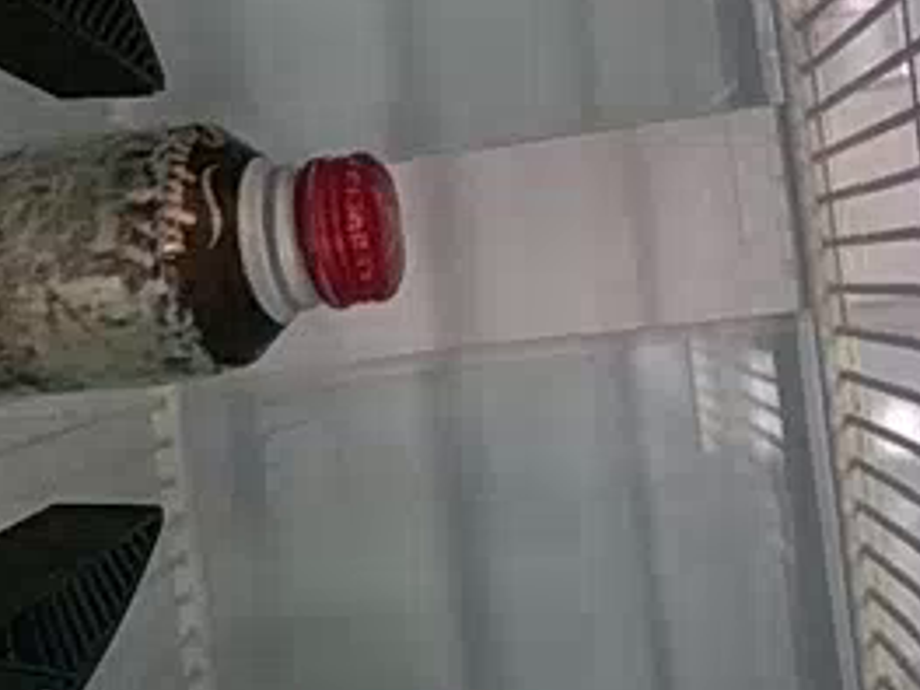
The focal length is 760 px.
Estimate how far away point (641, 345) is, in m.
0.330
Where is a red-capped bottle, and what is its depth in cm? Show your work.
Location: (110, 260)
Endpoints: (113, 134), (141, 381)
Size in the image = sqrt((141 - 113)^2 + (381 - 134)^2) = 249 px
Real size: about 6.0 cm
Depth = focal length * real size / size in the image = 760 * 6.0 / 249 = 18.3 cm
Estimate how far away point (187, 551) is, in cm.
33.4
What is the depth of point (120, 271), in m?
0.168
